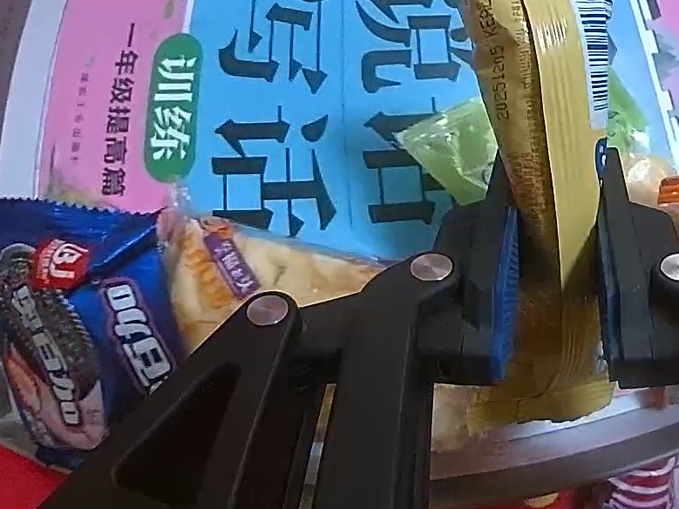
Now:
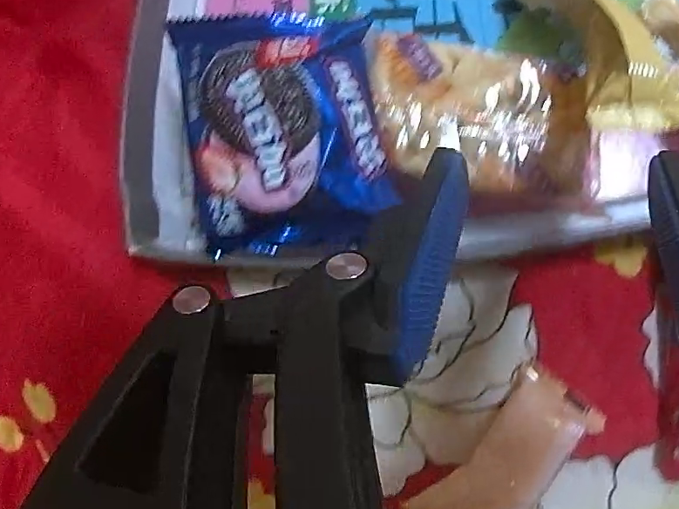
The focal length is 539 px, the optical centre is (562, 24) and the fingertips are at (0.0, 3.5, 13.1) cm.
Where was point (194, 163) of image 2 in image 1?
[5, 369]
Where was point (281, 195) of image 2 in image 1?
[80, 435]
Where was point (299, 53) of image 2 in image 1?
[69, 274]
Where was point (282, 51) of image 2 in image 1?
[53, 268]
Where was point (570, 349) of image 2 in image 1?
out of view
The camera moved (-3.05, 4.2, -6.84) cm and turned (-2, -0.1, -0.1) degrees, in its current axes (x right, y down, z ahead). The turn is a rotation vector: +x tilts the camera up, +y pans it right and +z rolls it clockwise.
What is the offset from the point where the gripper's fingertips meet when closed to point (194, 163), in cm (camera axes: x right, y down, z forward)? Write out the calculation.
Match in image 1: (5, 369)
Lens distortion: too large to triangulate
Estimated depth ≈ 12.3 cm
Right of the camera ≈ -10.4 cm
Down from the camera ≈ 3.9 cm
From the fingertips = (right, down, depth) - fingertips = (-10.4, 3.9, 12.3) - (0.0, 3.5, 13.1) = (-10.4, 0.4, -0.8) cm
Is that point where the fingertips would close? no
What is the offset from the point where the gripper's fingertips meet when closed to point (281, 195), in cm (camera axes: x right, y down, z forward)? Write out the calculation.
Match in image 1: (80, 435)
Lens distortion: too large to triangulate
Estimated depth ≈ 12.4 cm
Right of the camera ≈ -7.4 cm
Down from the camera ≈ 4.5 cm
From the fingertips = (right, down, depth) - fingertips = (-7.4, 4.5, 12.4) - (0.0, 3.5, 13.1) = (-7.4, 1.0, -0.7) cm
Is that point where the fingertips would close? no
